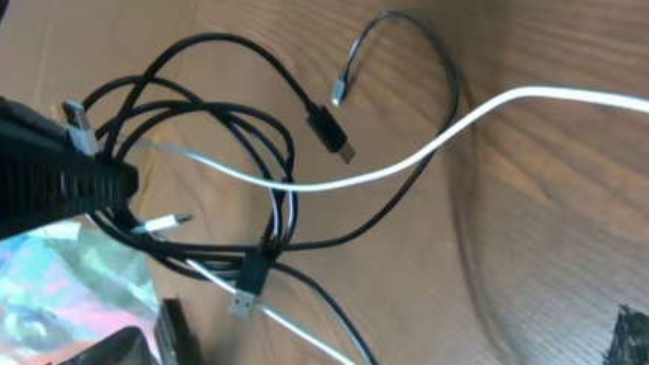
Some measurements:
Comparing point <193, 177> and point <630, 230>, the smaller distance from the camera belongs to point <630, 230>.
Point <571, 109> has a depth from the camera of 10 in.
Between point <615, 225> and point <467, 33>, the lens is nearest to point <615, 225>.
